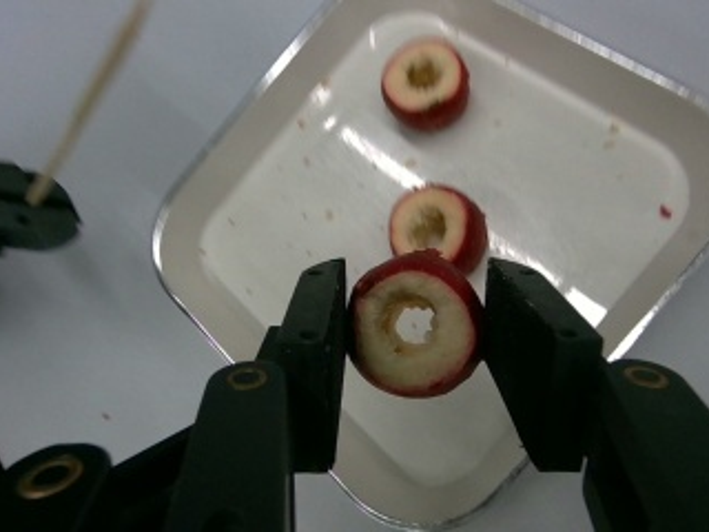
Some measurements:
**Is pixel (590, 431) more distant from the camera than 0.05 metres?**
yes

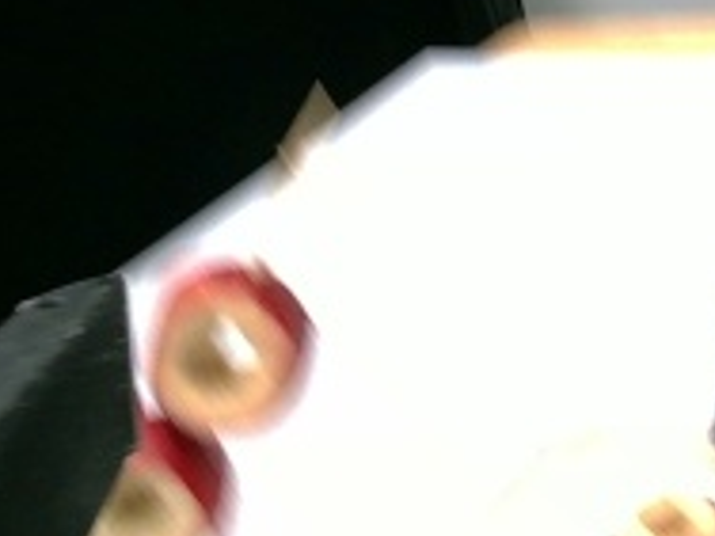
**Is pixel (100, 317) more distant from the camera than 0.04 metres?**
yes

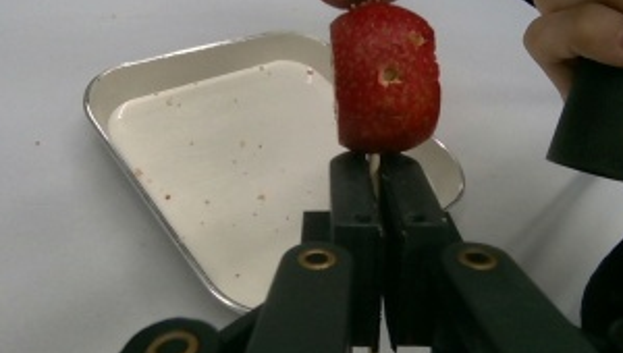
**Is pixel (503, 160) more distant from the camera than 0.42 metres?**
no

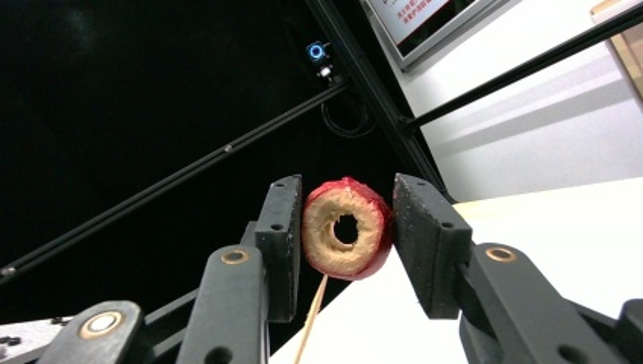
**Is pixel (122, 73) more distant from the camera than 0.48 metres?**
yes

